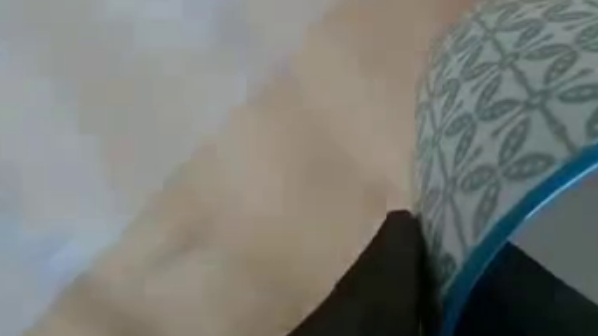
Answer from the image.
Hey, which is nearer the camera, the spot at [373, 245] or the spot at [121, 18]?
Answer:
the spot at [373, 245]
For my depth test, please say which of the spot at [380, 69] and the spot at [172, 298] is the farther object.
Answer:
the spot at [172, 298]
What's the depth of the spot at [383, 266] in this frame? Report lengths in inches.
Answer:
3.1 in
